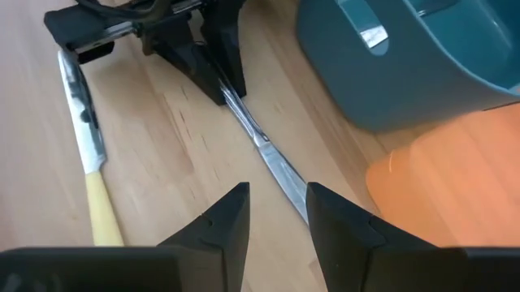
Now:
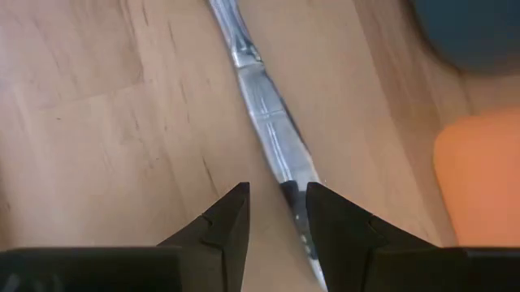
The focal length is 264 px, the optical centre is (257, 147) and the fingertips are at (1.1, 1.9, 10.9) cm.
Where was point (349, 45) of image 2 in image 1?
[305, 128]
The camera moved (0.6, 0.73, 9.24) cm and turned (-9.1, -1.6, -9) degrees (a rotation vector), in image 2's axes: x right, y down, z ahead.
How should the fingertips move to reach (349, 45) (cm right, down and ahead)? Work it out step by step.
In image 1: (305, 128)
Lens distortion: small
Without the rotation = (305, 128) rotated by (9.1, 1.6, 9) degrees = (320, 94)
Shift in y = 94 - 45 = 49 px
Pixels from centre = 94 - 147 = -53 px
Depth = (focal length * move down - pixels from centre * move ahead) / shift = (264 * 0.73 - (-53) * 9.24) / 49 = (192.72 - (-489.72)) / 49 = 682.44 / 49 = 13.9 cm
Right of the camera = (x - centre x) * depth / focal length = (349 - 257) * 13.9 / 264 = 4.8 cm
Down from the camera = (y - centre y) * depth / focal length = (45 - 147) * 13.9 / 264 = -5.4 cm
Offset = (right, down, depth) - fingertips = (4.8, -5.4, 13.9) - (1.1, 1.9, 10.9) = (3.7, -7.3, 3.0) cm
Between the fingers? no
